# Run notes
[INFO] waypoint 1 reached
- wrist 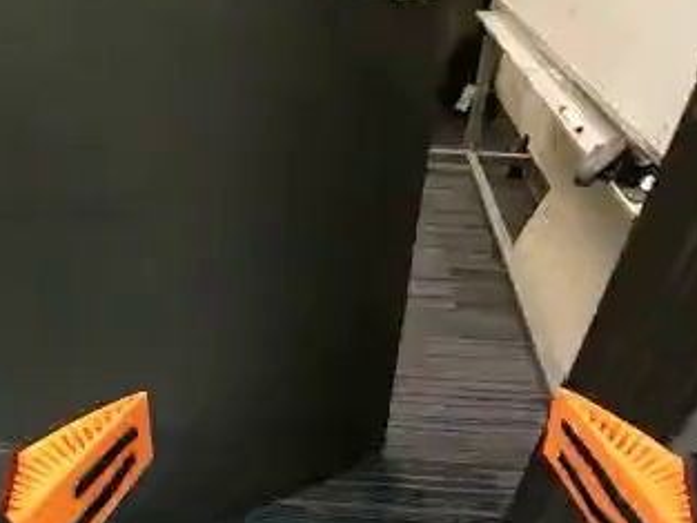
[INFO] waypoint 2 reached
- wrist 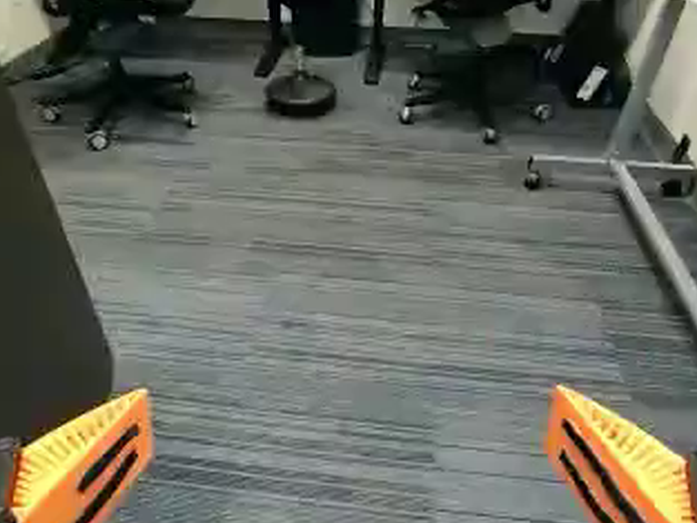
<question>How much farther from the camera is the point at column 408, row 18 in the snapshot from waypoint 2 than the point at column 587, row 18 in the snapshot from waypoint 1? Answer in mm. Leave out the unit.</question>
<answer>1730</answer>
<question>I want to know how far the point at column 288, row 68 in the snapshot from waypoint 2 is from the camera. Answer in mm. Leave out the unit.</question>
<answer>2750</answer>
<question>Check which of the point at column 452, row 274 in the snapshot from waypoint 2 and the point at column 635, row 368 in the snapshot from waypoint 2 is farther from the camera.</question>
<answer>point at column 452, row 274 in the snapshot from waypoint 2</answer>
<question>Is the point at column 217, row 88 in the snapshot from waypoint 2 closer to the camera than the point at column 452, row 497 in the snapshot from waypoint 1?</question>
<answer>no</answer>
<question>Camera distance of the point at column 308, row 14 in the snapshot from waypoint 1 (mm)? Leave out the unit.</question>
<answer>623</answer>
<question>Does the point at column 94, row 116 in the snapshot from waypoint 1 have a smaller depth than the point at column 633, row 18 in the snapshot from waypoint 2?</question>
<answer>yes</answer>
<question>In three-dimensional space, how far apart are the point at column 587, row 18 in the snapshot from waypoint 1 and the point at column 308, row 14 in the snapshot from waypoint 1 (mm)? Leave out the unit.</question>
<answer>892</answer>
